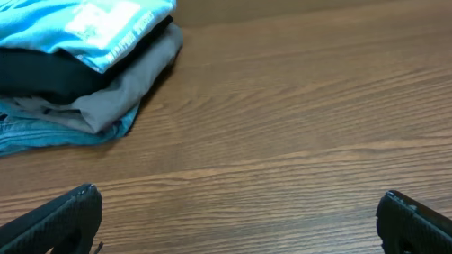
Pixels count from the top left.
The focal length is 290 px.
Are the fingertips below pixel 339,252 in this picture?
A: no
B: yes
A
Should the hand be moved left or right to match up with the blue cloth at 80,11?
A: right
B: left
B
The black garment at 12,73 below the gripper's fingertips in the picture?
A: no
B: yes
A
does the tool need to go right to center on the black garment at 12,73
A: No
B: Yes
A
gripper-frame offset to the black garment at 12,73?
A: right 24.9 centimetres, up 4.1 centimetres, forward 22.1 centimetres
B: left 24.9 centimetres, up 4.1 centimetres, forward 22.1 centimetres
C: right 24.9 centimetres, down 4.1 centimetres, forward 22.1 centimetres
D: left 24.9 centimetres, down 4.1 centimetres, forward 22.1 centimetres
D
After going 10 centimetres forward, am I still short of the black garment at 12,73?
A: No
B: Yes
B
